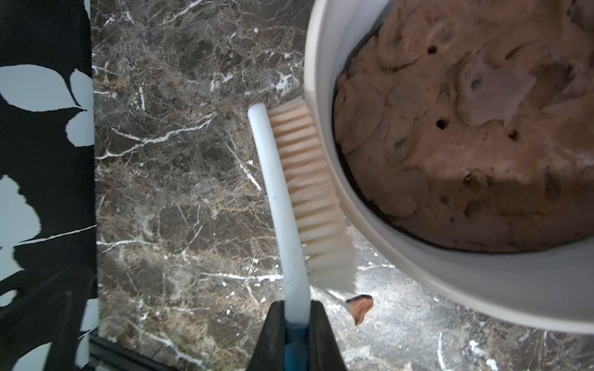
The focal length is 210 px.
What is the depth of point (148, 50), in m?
0.36
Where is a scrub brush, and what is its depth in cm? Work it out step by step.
Position in the image: (316, 249)
Opposite edges: (276, 237), (346, 226)
Apparent span = √((346 - 276)² + (237 - 226)²) = 71 px
Actual span ≈ 2.9 cm
Distance = focal length · actual span / apparent span = 210 · 2.9 / 71 = 8.6 cm
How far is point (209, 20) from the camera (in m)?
0.32
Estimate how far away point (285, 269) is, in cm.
7.9
